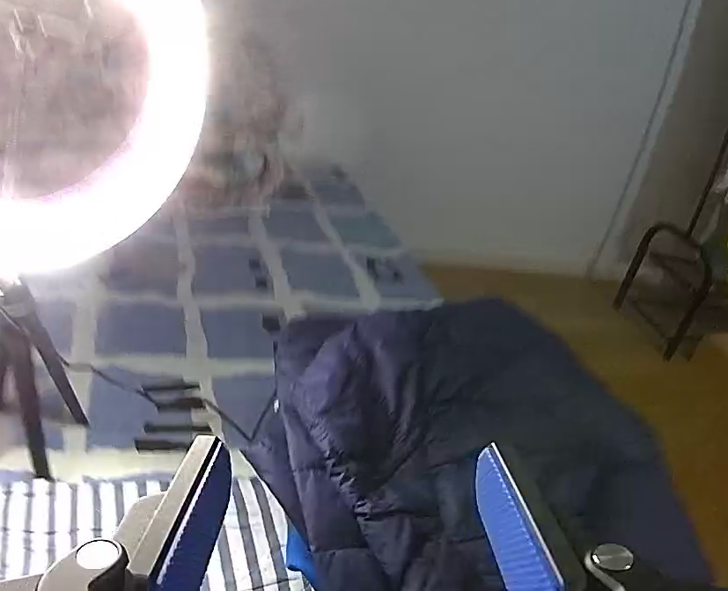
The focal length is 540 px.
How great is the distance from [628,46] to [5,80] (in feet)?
5.81

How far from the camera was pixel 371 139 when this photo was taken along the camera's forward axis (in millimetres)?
1407

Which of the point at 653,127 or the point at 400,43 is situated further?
the point at 653,127

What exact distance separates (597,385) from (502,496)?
0.39 meters

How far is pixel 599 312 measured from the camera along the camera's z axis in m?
1.72

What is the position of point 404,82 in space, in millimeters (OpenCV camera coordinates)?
(109, -560, 1349)

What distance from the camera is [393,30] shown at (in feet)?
4.13

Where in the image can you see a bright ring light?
[23,83]

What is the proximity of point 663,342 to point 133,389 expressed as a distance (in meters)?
1.67

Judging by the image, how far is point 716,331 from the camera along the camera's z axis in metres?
1.56

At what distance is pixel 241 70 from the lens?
0.86 meters

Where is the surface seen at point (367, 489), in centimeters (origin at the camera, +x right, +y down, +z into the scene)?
(0.3, 11.3, 30.4)

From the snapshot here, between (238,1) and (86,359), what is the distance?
920 millimetres

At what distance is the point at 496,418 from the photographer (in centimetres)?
37.6

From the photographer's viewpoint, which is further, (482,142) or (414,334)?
(482,142)

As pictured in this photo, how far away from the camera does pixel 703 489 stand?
104.6 cm

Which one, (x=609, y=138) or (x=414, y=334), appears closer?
(x=414, y=334)

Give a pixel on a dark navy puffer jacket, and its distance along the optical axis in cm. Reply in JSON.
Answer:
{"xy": [432, 452], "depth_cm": 33.7}

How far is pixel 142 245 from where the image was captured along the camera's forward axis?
83.5 centimetres

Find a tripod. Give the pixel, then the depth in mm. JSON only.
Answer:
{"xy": [18, 364], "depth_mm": 377}
